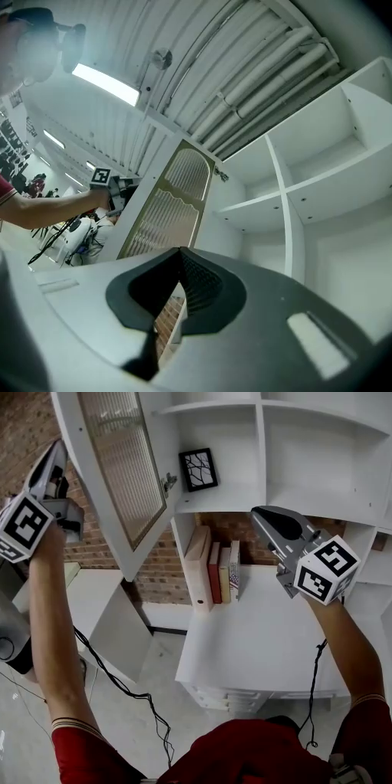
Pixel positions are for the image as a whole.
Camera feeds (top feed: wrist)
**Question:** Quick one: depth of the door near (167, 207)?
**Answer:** 37.4 cm.

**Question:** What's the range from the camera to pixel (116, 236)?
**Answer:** 25.9 cm.

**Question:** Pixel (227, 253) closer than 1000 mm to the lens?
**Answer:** Yes.

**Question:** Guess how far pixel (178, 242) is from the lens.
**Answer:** 35.4 cm.

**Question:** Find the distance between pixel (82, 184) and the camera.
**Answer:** 384.2 cm.

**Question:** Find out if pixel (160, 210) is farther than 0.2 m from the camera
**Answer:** Yes.

